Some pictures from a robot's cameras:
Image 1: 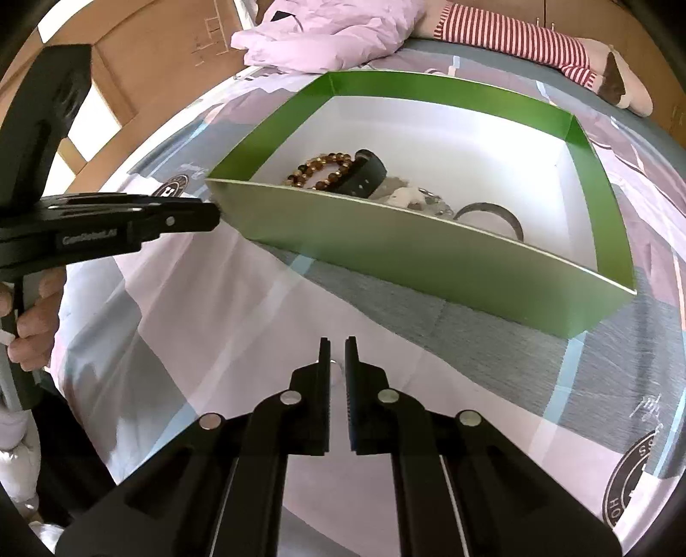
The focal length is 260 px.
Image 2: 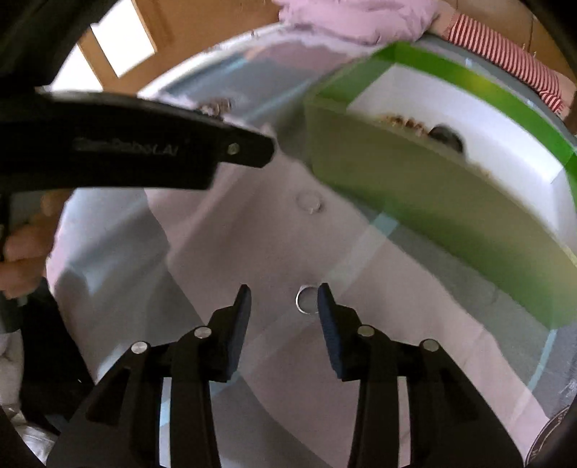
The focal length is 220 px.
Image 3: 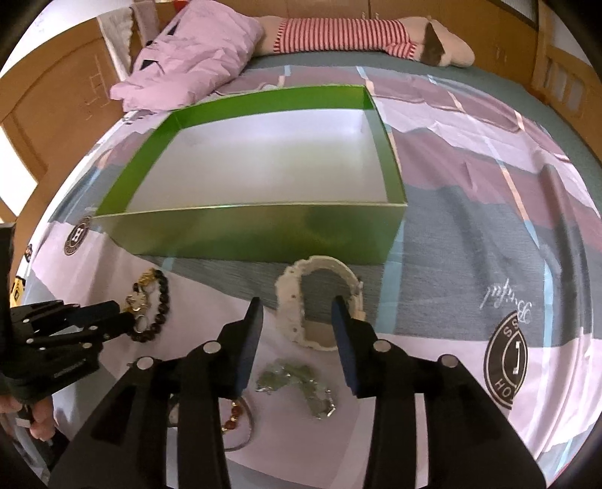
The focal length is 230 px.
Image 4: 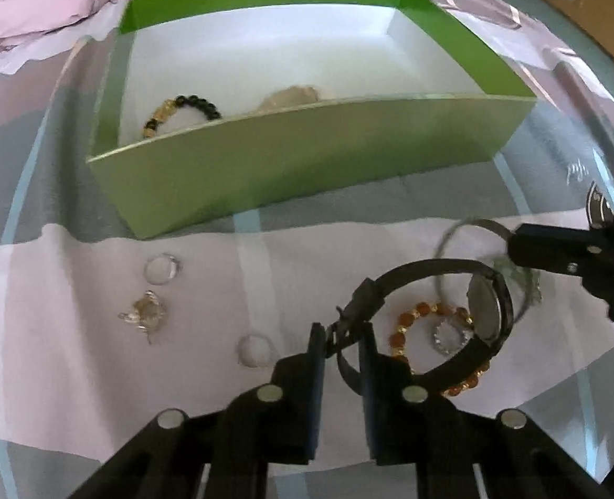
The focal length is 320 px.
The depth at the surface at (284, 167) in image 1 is 24.0 cm.
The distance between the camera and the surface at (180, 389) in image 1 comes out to 16.3 cm.
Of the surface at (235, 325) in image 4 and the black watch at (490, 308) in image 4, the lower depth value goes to the black watch at (490, 308) in image 4.
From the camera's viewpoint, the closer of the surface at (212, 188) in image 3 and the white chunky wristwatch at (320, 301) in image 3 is the white chunky wristwatch at (320, 301) in image 3.
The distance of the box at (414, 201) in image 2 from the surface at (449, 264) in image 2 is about 5.5 cm.
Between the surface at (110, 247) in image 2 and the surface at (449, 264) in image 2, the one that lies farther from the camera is the surface at (110, 247) in image 2.
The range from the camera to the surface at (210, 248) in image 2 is 15.9 cm.
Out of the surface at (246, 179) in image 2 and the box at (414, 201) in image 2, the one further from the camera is the surface at (246, 179) in image 2.
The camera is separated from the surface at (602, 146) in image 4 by 28.5 cm.
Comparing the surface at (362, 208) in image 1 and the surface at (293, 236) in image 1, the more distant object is the surface at (293, 236) in image 1.
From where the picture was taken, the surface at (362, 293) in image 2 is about 12.8 cm away.
